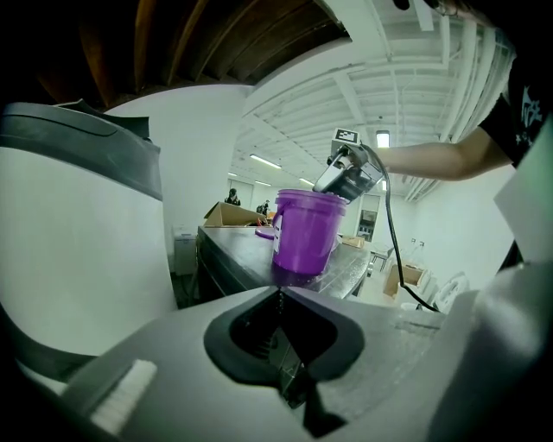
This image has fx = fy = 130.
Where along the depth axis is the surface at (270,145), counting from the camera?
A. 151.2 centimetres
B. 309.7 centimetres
B
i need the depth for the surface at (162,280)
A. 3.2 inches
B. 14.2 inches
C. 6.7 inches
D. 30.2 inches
C
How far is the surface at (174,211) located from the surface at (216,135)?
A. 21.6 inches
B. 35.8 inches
B
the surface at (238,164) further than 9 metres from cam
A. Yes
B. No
B
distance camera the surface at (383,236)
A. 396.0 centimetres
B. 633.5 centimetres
A
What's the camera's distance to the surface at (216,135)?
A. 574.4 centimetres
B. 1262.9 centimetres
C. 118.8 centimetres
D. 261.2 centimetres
C
